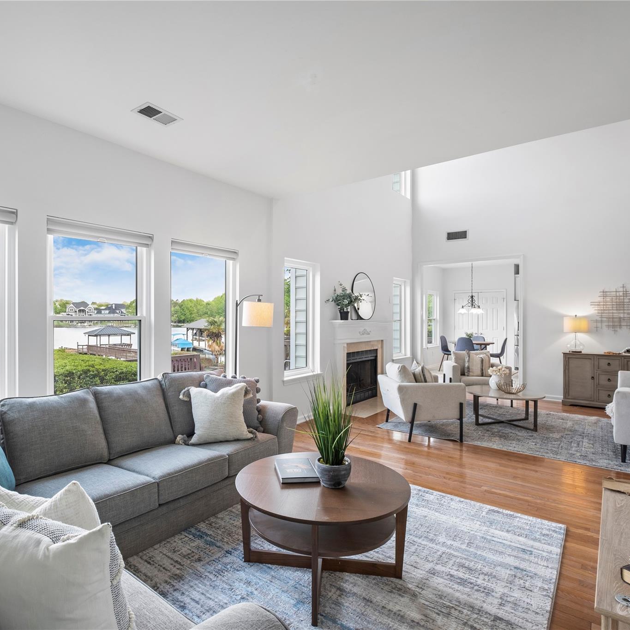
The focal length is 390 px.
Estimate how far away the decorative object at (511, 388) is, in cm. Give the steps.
Opposite edges: (496, 385), (526, 387)
True span ≈ 36.7 cm
Span in the image = √((526 - 496)² + (387 - 385)²) = 30 px
Depth = focal length · true span / span in the image = 390 · 36.7 / 30 = 477.1 cm
